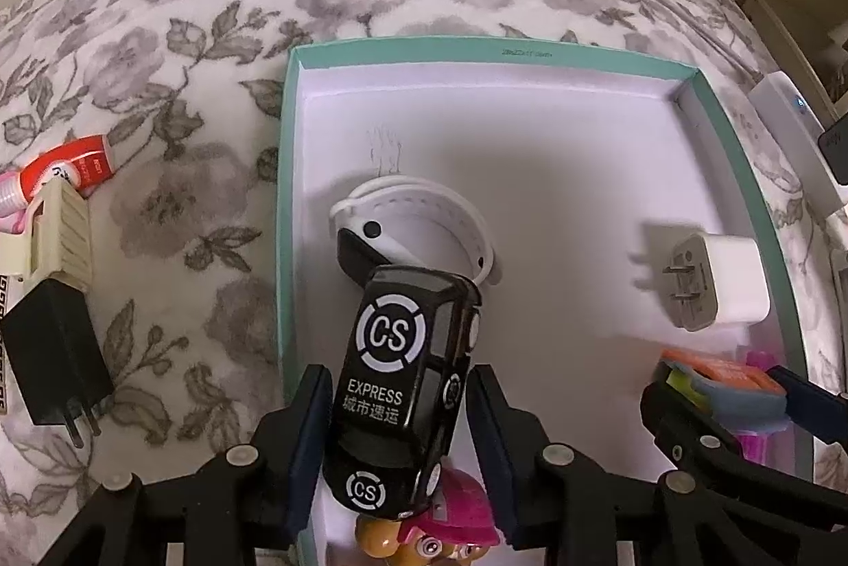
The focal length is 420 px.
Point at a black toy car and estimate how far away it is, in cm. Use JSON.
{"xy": [405, 381], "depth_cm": 9.7}
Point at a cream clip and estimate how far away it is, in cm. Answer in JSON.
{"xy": [55, 237], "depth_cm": 14.0}
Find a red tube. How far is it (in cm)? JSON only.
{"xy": [69, 165], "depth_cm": 15.8}
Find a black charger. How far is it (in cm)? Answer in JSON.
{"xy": [55, 347], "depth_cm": 12.7}
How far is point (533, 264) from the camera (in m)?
0.169
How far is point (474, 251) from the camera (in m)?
0.157
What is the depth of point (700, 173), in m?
0.191
